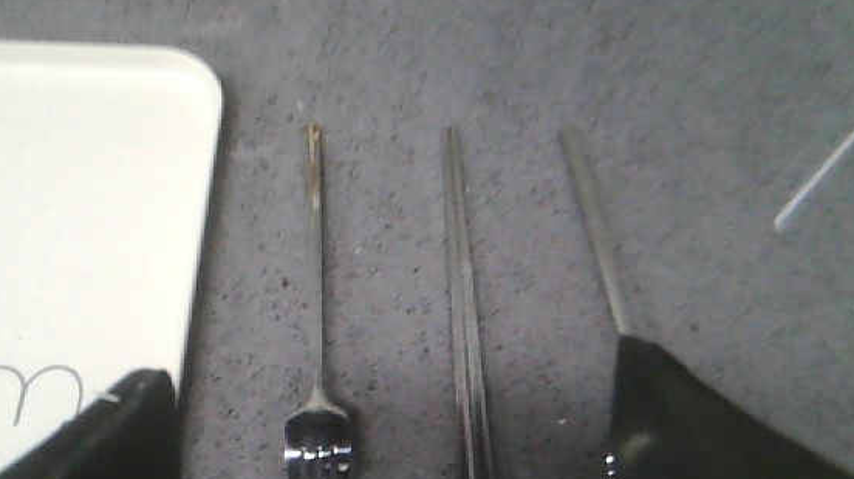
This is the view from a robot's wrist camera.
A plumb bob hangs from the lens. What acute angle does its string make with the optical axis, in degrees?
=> 27
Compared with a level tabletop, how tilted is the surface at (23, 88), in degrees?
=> 2
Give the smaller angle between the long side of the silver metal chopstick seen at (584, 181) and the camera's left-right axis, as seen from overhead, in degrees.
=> 81
